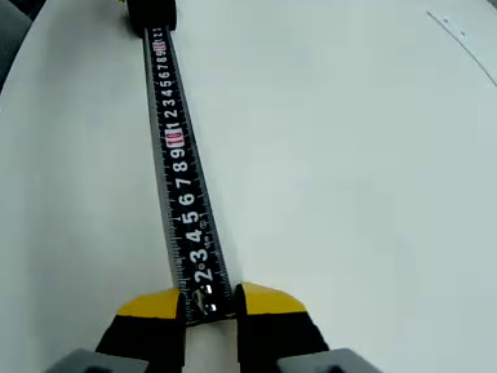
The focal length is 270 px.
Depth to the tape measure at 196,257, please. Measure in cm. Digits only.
12.5
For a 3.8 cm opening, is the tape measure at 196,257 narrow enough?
yes
